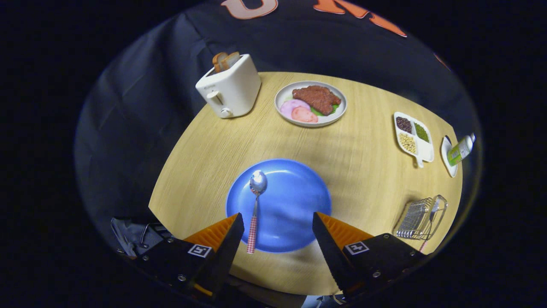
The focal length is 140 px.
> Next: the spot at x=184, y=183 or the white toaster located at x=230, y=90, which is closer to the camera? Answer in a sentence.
Checking the spot at x=184, y=183 against the white toaster located at x=230, y=90, the one with less depth is the white toaster located at x=230, y=90.
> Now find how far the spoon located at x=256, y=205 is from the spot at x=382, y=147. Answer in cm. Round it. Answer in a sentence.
Measured point to point, the spot at x=382, y=147 and the spoon located at x=256, y=205 are 34 cm apart.
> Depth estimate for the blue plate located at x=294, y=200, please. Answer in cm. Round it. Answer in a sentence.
Along the camera's viewing axis, the blue plate located at x=294, y=200 is 27 cm out.
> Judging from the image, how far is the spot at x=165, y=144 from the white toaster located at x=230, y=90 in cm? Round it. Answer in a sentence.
Between the spot at x=165, y=144 and the white toaster located at x=230, y=90, the distance is 69 cm.
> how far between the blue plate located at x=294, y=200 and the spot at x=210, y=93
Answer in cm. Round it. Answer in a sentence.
The 3D distance between the blue plate located at x=294, y=200 and the spot at x=210, y=93 comes to 36 cm.
